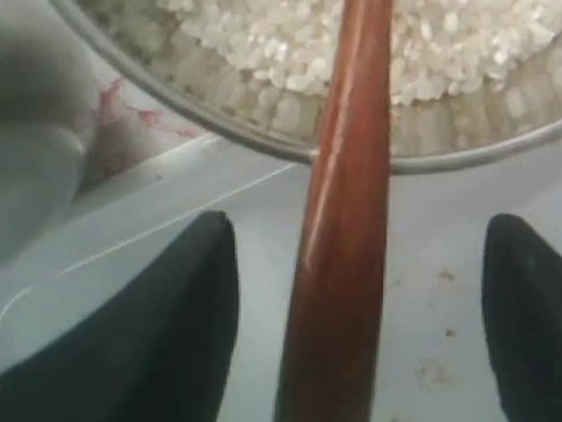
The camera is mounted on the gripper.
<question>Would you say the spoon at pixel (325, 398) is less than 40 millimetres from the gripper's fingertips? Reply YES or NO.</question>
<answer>YES</answer>
